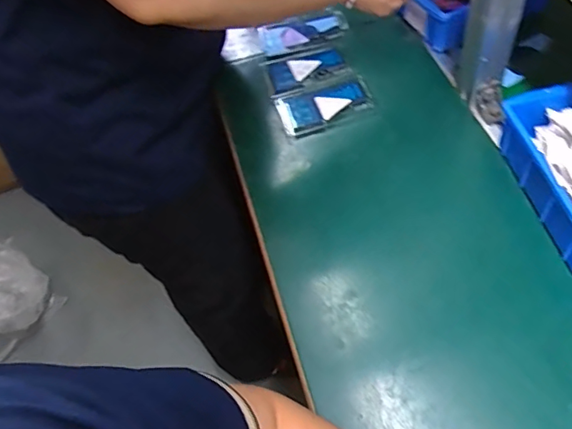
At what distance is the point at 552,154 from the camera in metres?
0.49

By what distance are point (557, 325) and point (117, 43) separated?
21.02 inches

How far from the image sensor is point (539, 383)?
43.6cm

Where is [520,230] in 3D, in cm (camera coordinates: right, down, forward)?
(25.7, 1.7, 53.5)

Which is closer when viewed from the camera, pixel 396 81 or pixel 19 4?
pixel 19 4

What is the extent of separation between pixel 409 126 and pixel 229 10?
0.28m

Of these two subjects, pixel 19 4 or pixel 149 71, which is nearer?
pixel 19 4

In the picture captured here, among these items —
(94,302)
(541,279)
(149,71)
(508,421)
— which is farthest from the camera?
(94,302)

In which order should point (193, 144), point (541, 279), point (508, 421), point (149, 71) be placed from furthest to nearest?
1. point (193, 144)
2. point (149, 71)
3. point (541, 279)
4. point (508, 421)

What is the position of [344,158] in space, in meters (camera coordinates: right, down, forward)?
(0.077, -0.073, 0.653)

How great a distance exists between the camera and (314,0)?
532 mm

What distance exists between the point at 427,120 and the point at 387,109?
0.05 metres

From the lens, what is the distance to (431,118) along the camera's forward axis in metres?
0.64

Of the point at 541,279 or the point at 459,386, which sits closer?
the point at 459,386

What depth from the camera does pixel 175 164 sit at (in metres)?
0.69

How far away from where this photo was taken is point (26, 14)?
51.4cm

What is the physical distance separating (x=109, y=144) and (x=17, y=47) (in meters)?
0.13

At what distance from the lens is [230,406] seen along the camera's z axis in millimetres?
340

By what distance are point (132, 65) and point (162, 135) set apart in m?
0.10

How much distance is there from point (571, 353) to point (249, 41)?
23.77 inches

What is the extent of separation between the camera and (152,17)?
451mm

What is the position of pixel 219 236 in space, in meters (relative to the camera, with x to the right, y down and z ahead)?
(-0.109, 0.036, 0.826)

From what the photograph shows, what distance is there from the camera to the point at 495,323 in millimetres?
478
